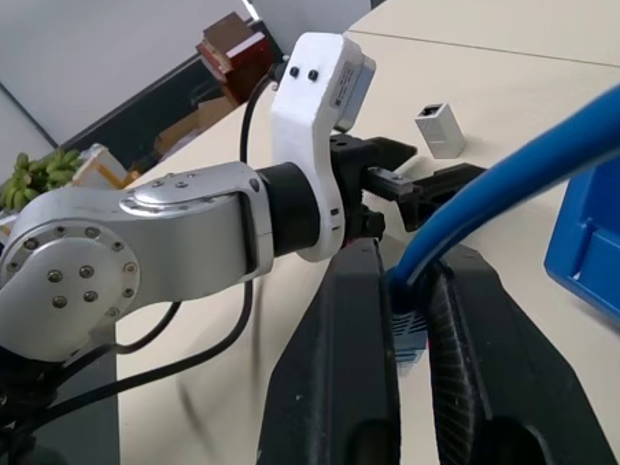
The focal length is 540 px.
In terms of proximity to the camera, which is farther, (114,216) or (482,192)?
(114,216)

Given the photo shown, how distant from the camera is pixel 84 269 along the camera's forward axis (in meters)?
0.23

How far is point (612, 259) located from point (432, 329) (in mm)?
128

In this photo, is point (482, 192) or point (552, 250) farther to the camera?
point (552, 250)

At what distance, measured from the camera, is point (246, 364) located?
0.32 m

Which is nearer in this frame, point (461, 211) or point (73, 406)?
point (461, 211)

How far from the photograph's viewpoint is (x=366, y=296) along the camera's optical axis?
0.243ft

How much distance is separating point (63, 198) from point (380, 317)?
0.680 ft

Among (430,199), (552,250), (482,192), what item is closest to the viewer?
(482,192)

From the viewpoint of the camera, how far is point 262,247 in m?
0.27

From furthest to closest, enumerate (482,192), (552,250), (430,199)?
(430,199)
(552,250)
(482,192)

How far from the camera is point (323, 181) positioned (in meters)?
0.27

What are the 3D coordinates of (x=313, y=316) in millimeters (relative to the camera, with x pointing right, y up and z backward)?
(1, -11, -73)

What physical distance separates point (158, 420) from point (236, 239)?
0.451 feet

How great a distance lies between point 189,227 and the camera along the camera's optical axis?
0.24 m

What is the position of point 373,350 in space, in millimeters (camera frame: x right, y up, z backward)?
(8, -14, -65)

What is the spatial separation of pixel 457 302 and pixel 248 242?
202 mm

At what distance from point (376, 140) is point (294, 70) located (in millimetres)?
82

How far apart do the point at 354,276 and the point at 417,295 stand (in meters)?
0.01

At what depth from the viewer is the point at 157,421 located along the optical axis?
0.33 meters

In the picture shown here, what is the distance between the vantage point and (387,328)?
69mm

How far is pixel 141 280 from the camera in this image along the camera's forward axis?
0.815 ft

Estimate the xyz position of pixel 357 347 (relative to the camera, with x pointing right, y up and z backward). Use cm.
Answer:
(0.6, -1.4, -6.6)
